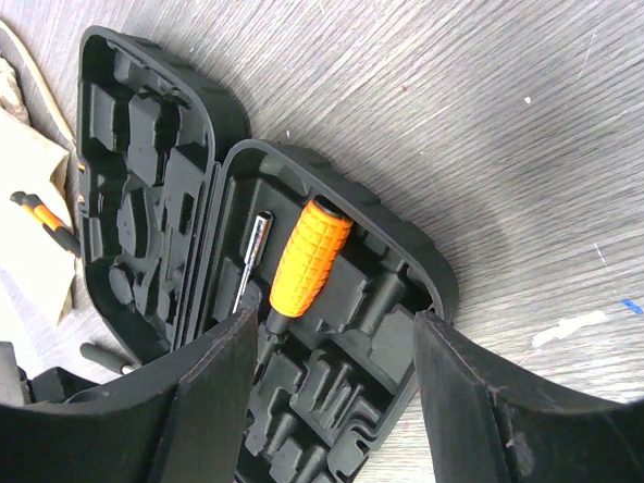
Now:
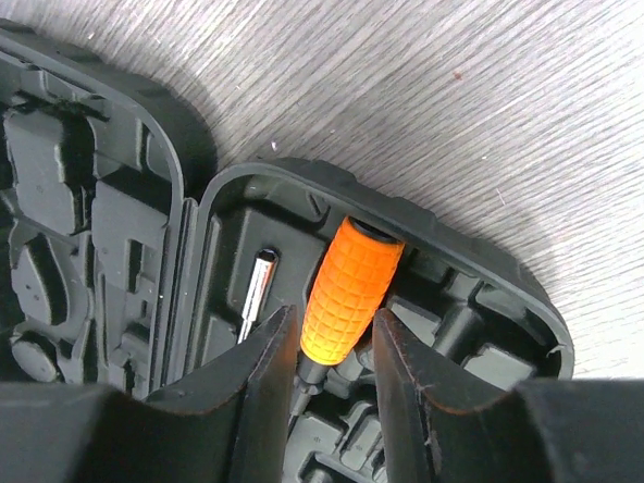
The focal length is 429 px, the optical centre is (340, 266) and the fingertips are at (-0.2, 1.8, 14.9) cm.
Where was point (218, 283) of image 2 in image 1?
[232, 232]
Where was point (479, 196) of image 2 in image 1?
[418, 184]
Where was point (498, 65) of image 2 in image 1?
[431, 82]
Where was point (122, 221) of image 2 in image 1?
[182, 178]
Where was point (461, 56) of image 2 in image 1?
[407, 73]
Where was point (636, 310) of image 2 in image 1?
[536, 299]
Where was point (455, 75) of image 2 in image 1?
[403, 88]
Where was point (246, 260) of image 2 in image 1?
[253, 217]
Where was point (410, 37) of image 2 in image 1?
[375, 59]
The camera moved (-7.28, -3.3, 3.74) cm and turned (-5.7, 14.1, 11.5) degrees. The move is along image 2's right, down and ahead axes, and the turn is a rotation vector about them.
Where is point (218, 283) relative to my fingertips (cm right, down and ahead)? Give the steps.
Same point in image 1: (232, 232)
Lens distortion: small
Corrected for the turn = (232, 232) rotated by (5.7, -14.1, -11.5) degrees = (98, 219)
Parallax in x = 98 - 218 = -120 px
Pixels from centre = 98 - 340 = -242 px
Depth = (focal length * move right - pixels from centre * move ahead) / parallax = (429 * (-7.28) - (-242) * 3.74) / (-120) = (-3123.12 - (-905.08)) / (-120) = -2218.04 / (-120) = 18.5 cm
Right of the camera = (x - centre x) * depth / focal length = (218 - 340) * 18.5 / 429 = -5.3 cm
Down from the camera = (y - centre y) * depth / focal length = (283 - 266) * 18.5 / 429 = 0.7 cm
From the fingertips = (right, down, depth) - fingertips = (-5.3, 0.7, 18.5) - (-0.2, 1.8, 14.9) = (-5.1, -1.1, 3.6) cm
Between the fingers? no
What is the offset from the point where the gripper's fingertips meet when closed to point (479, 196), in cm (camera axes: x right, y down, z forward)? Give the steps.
Same point in image 1: (418, 184)
Lens distortion: small
Corrected for the turn = (418, 184) rotated by (5.7, -14.1, -11.5) degrees = (290, 136)
Parallax in x = 290 - 479 = -189 px
Pixels from centre = 290 - 340 = -50 px
Depth = (focal length * move right - pixels from centre * move ahead) / parallax = (429 * (-7.28) - (-50) * 3.74) / (-189) = (-3123.12 - (-187)) / (-189) = -2936.12 / (-189) = 15.5 cm
Right of the camera = (x - centre x) * depth / focal length = (479 - 340) * 15.5 / 429 = 5.0 cm
Down from the camera = (y - centre y) * depth / focal length = (196 - 266) * 15.5 / 429 = -2.5 cm
From the fingertips = (right, down, depth) - fingertips = (5.0, -2.5, 15.5) - (-0.2, 1.8, 14.9) = (5.2, -4.3, 0.6) cm
Between the fingers? no
